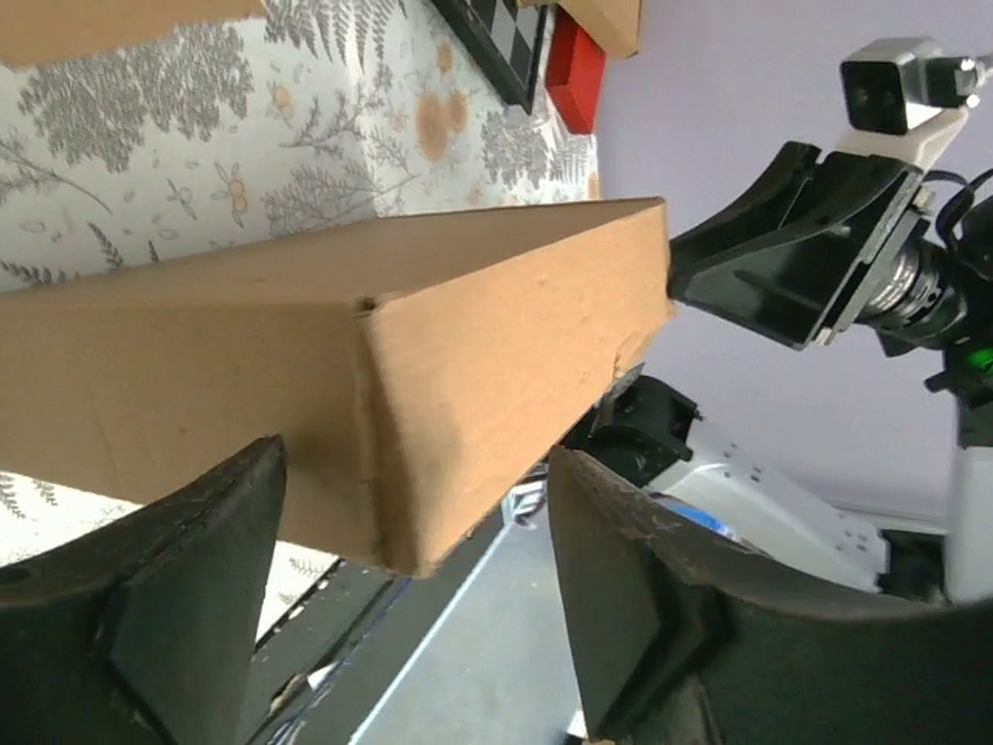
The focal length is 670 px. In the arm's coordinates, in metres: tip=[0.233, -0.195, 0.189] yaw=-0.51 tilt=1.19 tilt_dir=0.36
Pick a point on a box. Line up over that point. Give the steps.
Box: pixel (415, 342)
Spot straight below the gripper: (420, 463)
Error right in the image: about -0.004 m
Error up in the image: about 0.028 m
Image right, in the arm's axes = (cos(yaw), sin(yaw)) = (cos(-0.51), sin(-0.51)) = (0.873, -0.488)
Image up, in the arm's axes = (-sin(yaw), cos(yaw)) = (0.488, 0.873)
Move = error right * image right + error up * image up = -0.004 * (0.873, -0.488) + 0.028 * (0.488, 0.873) = (0.010, 0.026) m
Target = tip + move = (0.233, -0.195) + (0.010, 0.026) = (0.243, -0.169) m
Length of the move = sqrt(0.010^2 + 0.026^2) = 0.028 m
Lined up already (within 0.02 m)? 0.028 >= 0.02, so no
